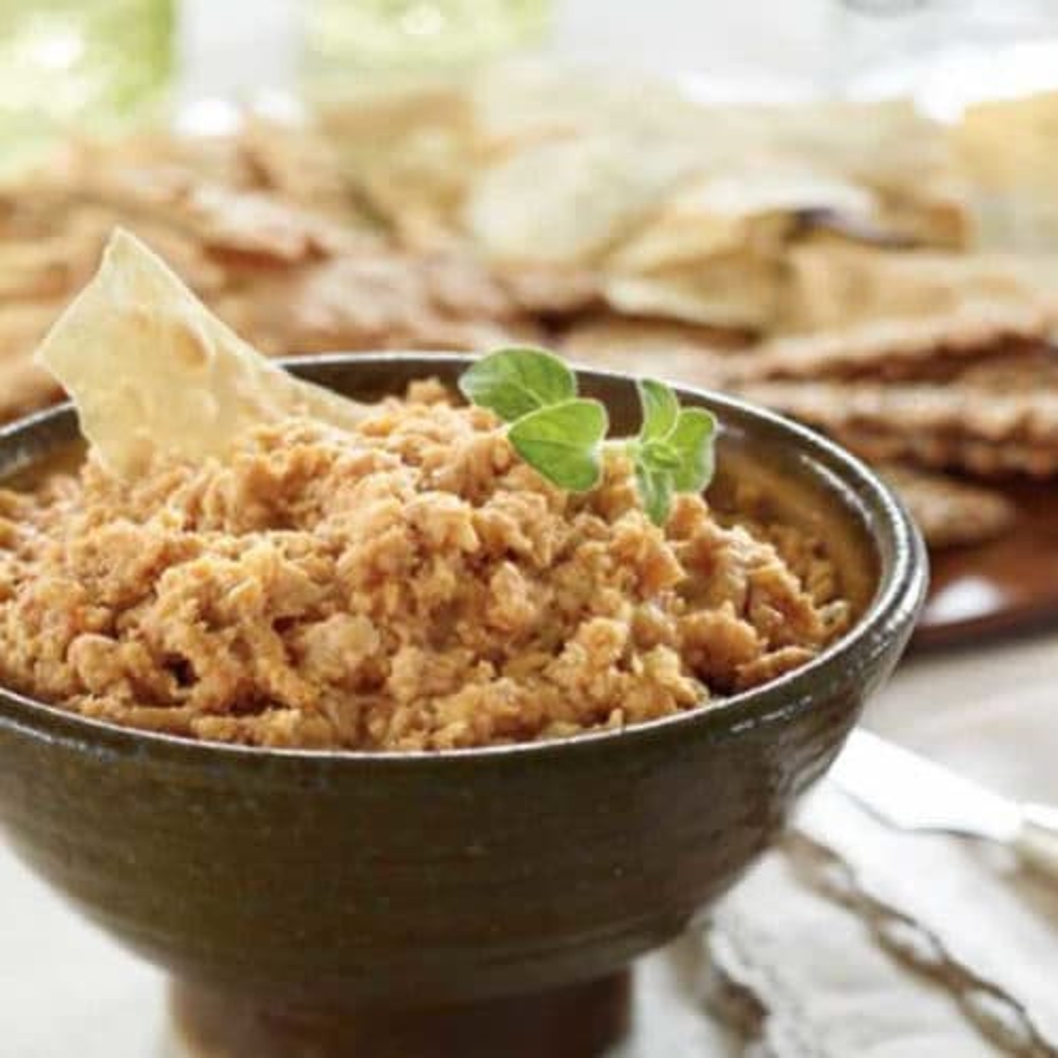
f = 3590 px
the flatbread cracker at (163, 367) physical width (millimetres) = 32
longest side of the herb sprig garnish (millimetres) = 43
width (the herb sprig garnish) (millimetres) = 21
